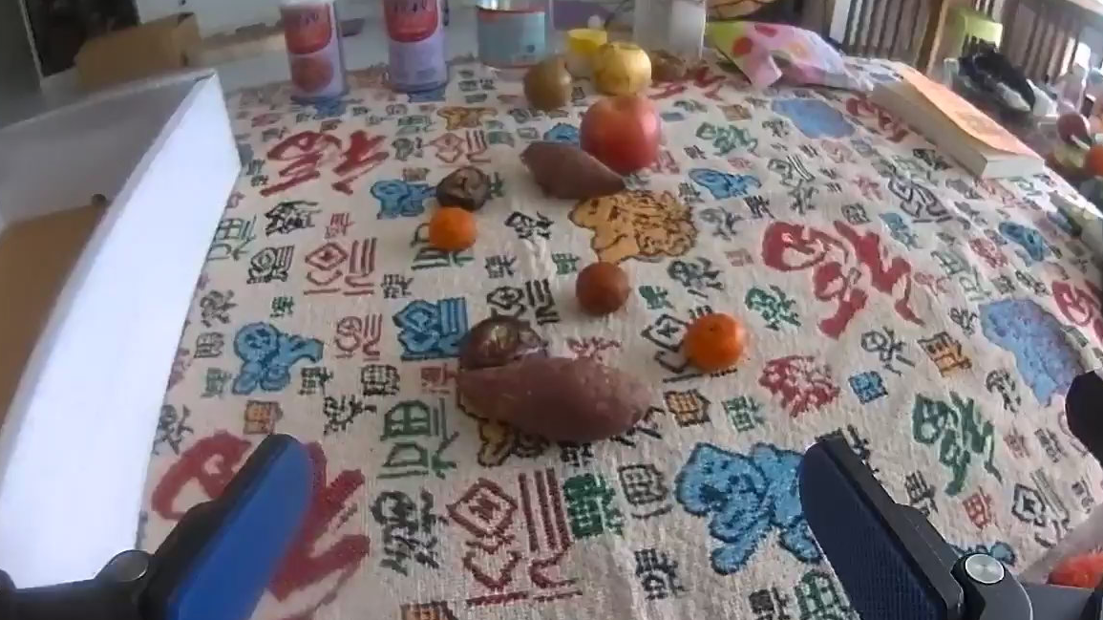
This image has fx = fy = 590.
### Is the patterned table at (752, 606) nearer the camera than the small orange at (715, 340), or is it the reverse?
The patterned table.

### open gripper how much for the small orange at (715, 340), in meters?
0.037 m, roughly.

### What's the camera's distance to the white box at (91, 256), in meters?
It's about 0.232 m away.

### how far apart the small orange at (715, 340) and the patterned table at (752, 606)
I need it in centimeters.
Roughly 14.3 cm in a straight line.

